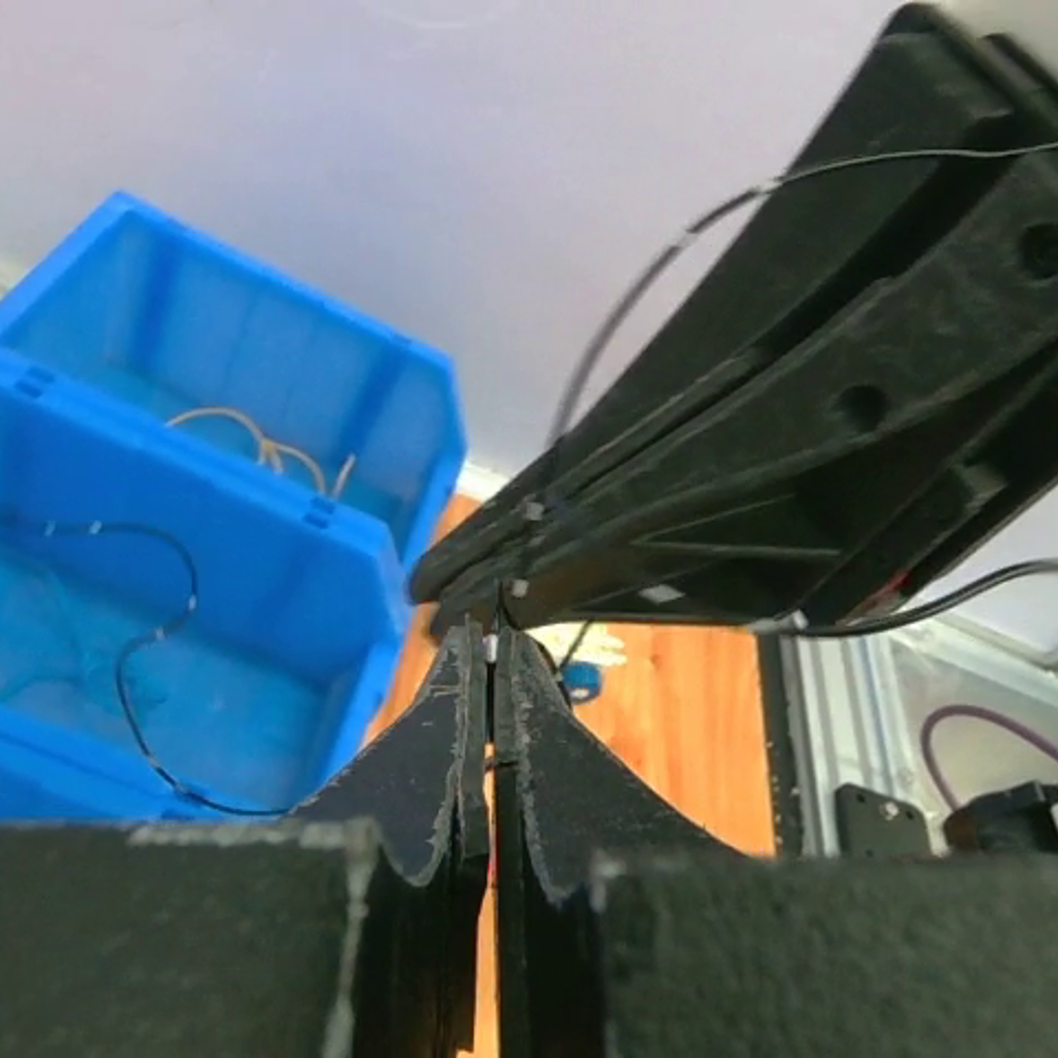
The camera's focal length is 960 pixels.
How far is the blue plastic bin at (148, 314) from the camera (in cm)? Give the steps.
Actual size ≈ 24.4 cm
Edges: (37, 267), (456, 475)
Size in pixels = √((456 − 37)² + (475 − 267)²) = 468 px
Distance from the camera = focal length × actual size / size in pixels = 960 × 24.4 / 468 = 50.1 cm
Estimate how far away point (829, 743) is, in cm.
65.4
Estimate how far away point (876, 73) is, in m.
0.14
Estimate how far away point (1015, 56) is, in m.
0.14
